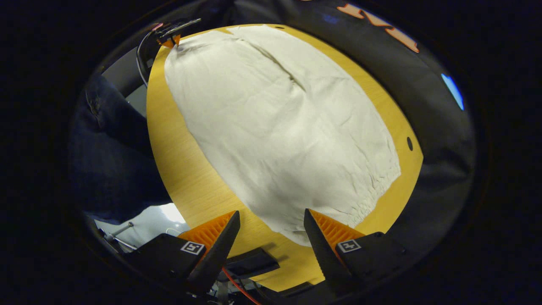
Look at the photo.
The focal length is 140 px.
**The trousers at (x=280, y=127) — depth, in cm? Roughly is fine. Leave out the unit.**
21

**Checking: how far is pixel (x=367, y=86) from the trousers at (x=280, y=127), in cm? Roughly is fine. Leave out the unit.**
39

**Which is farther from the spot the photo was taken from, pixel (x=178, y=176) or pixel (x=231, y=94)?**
pixel (x=231, y=94)

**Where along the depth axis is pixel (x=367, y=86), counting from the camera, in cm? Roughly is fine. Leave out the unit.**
32

